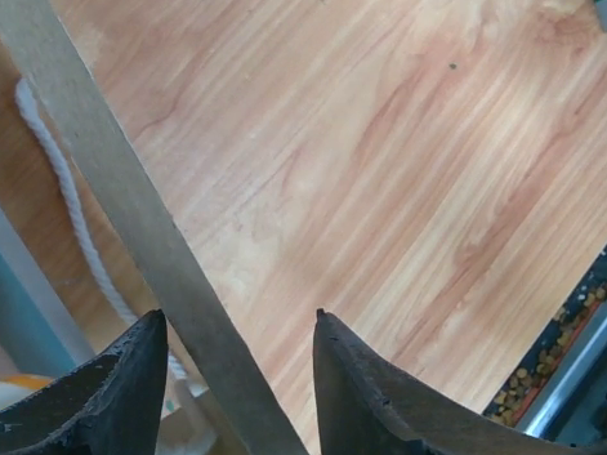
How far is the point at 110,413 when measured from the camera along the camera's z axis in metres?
0.08

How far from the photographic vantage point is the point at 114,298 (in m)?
0.26

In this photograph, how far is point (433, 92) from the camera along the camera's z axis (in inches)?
12.37

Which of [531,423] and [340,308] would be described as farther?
[531,423]

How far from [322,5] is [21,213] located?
0.588 feet

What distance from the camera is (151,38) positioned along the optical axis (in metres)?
0.26

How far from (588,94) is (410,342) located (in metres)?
0.18

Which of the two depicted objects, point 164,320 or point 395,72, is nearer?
point 164,320

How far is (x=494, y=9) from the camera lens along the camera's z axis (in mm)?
325

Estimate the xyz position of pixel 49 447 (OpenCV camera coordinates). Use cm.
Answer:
(-2.8, 2.4, 5.7)

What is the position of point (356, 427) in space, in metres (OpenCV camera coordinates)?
(0.009, 0.033, 0.092)

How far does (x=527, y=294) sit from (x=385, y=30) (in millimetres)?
174

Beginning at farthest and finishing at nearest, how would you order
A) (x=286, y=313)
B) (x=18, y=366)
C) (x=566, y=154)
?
(x=566, y=154)
(x=286, y=313)
(x=18, y=366)

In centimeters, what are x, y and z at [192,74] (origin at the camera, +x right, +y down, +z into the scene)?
(-5.4, -7.4, 26.8)

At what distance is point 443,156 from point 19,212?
0.726 ft

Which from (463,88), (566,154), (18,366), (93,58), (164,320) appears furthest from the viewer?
(566,154)

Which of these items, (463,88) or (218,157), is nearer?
(218,157)

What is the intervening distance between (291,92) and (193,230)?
0.09 m

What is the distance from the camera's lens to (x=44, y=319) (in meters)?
0.15

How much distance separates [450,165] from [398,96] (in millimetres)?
49

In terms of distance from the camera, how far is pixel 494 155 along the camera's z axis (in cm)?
33.0

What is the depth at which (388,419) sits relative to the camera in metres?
0.08

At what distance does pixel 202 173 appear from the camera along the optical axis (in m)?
0.27
